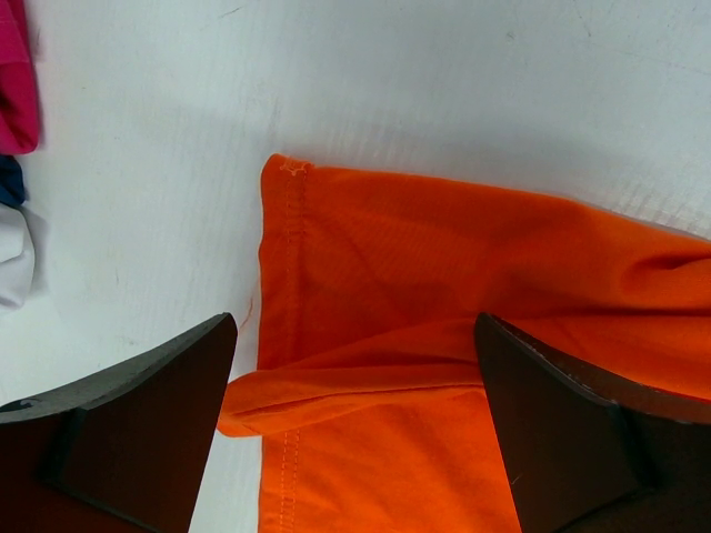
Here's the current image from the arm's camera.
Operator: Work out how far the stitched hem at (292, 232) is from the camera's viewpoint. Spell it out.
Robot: seventeen centimetres
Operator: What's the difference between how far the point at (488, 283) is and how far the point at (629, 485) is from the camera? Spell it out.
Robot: nine centimetres
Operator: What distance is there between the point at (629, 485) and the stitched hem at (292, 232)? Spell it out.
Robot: fourteen centimetres
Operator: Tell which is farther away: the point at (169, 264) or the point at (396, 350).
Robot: the point at (169, 264)
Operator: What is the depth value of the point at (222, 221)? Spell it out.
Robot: nineteen centimetres
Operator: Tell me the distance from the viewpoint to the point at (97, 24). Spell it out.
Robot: eighteen centimetres
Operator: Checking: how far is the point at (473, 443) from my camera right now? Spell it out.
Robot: eighteen centimetres
